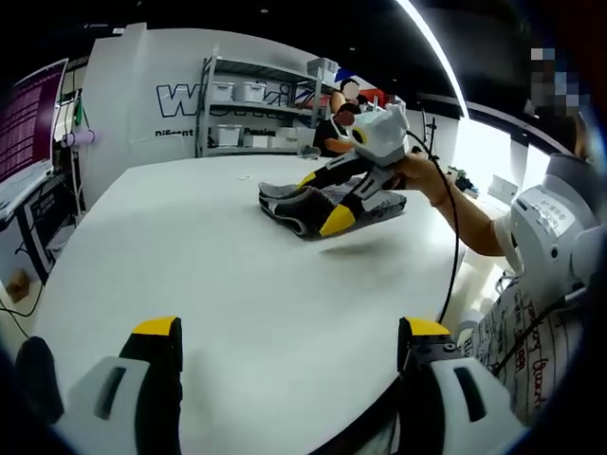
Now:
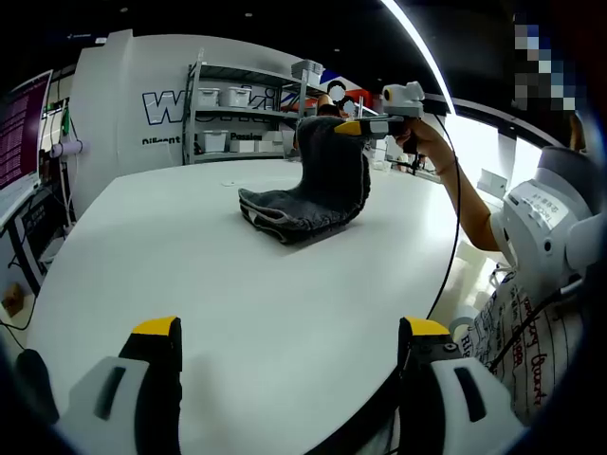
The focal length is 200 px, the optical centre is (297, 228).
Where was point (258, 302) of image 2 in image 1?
[274, 293]
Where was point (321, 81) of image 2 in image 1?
[337, 80]
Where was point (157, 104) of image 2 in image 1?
[172, 97]
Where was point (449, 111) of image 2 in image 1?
[462, 115]
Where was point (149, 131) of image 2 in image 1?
[162, 123]
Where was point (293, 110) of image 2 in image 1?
[307, 107]
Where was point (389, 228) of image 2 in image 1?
[400, 229]
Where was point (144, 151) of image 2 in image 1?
[157, 142]
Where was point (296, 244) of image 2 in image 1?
[313, 238]
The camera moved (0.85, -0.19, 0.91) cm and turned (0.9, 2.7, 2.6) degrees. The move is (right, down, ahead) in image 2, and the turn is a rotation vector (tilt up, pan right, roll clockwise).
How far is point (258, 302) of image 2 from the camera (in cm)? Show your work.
Match in image 1: (274, 293)
Lens distortion: small
With the camera's turn undone = (274, 293) rotated by (-0.9, -2.7, -2.6) degrees = (267, 298)
Shift in x = 267 - 258 = 9 px, too small to triangulate
Depth ≈ 18.2 cm
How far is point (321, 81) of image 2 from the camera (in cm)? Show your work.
Match in image 1: (337, 80)
Lens distortion: too large to triangulate
Depth ≈ 327.9 cm
